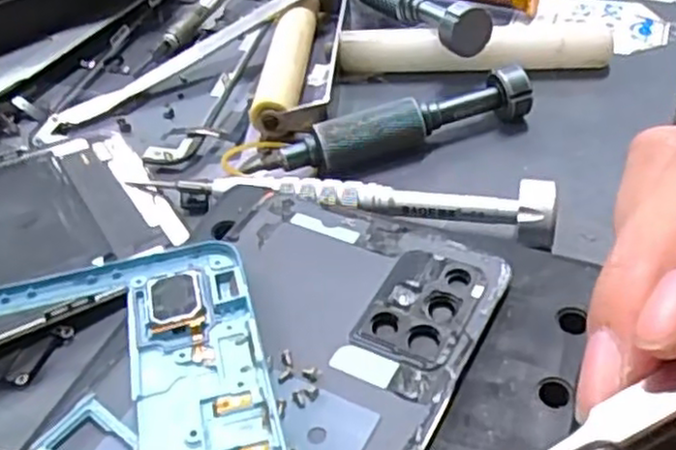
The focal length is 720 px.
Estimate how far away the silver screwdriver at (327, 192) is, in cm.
20.8
